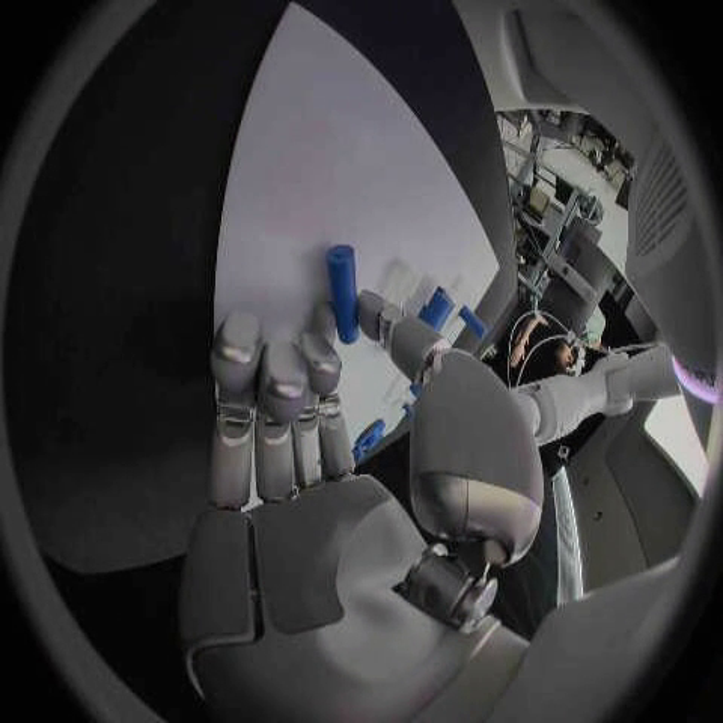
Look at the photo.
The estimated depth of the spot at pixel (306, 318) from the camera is 0.123 meters.
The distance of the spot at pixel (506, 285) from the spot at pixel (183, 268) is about 0.600 meters.
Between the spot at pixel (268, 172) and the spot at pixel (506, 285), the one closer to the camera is the spot at pixel (268, 172).
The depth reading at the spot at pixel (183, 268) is 0.066 meters.
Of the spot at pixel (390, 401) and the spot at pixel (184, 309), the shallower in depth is the spot at pixel (184, 309).
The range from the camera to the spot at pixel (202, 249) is 0.068 meters.
